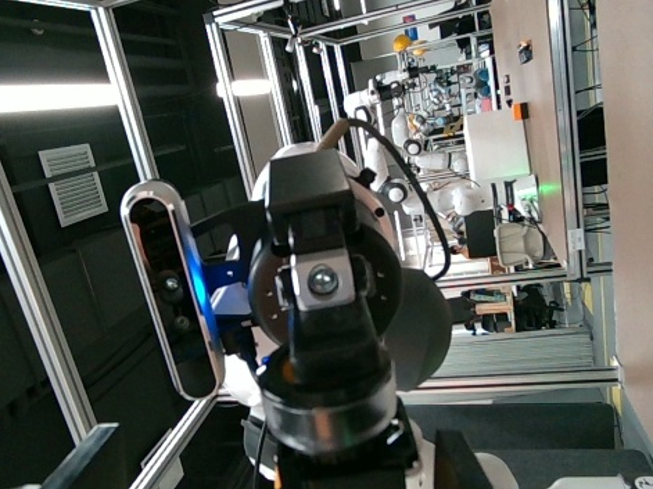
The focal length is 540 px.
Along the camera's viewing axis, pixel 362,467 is 12.8 cm out.
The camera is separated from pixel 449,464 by 12.8 cm.
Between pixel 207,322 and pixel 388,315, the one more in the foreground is pixel 388,315.
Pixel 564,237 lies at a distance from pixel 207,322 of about 207.0 cm.
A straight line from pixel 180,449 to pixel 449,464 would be 150.7 cm long.
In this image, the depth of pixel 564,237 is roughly 209.3 cm.
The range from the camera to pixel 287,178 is 17.3 cm.
